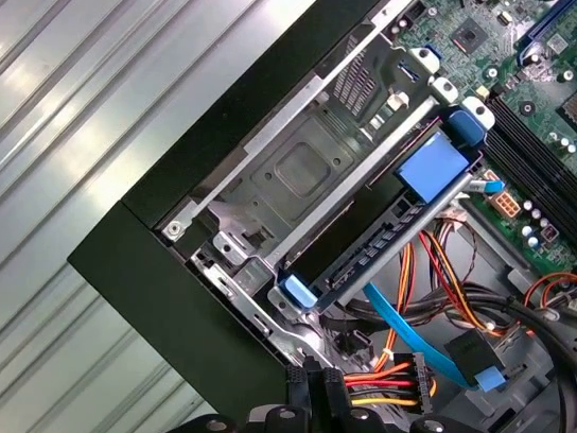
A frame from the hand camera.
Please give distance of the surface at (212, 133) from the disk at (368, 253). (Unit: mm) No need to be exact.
~91 mm
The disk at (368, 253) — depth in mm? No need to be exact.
~200 mm
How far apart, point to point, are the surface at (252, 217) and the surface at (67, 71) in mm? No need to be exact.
~201 mm
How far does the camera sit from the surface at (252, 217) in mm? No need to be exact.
~337 mm
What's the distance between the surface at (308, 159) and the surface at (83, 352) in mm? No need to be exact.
~255 mm
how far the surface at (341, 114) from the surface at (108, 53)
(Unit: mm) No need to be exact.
~201 mm
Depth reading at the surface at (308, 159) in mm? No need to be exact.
~345 mm
